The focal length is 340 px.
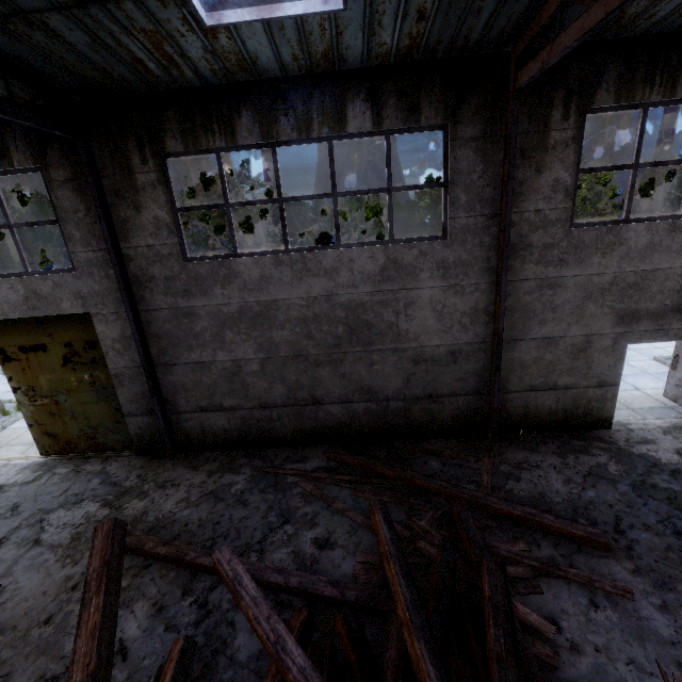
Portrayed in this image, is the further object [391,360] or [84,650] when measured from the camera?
[391,360]

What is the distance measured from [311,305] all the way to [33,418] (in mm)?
8058

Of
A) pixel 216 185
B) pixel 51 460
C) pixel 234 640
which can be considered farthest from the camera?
pixel 216 185

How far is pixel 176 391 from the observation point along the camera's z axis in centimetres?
833

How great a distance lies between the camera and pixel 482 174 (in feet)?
21.6

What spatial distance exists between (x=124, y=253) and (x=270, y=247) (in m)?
23.1

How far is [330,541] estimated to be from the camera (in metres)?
6.04

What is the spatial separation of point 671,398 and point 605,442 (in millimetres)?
3229

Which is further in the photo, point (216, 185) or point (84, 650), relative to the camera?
point (216, 185)

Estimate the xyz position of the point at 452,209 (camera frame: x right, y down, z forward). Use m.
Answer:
(2.23, -2.63, 6.82)

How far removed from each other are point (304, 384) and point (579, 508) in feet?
19.5

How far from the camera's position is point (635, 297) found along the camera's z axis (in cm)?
729

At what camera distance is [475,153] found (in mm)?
6488

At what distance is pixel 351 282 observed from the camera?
289 inches

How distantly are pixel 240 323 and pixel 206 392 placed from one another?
2.03 m

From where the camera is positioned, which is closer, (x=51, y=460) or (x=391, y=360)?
(x=391, y=360)

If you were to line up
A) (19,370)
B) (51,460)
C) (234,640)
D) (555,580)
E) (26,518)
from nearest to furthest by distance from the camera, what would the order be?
(234,640) < (555,580) < (26,518) < (19,370) < (51,460)

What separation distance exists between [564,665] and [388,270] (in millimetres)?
6496

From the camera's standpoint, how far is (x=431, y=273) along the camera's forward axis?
724 centimetres

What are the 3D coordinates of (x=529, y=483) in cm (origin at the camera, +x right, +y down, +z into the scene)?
(382, 289, 693)

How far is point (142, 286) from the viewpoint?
24.6ft

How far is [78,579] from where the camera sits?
228 inches

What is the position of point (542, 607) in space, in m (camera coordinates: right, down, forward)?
(2.82, 3.72, 4.76)
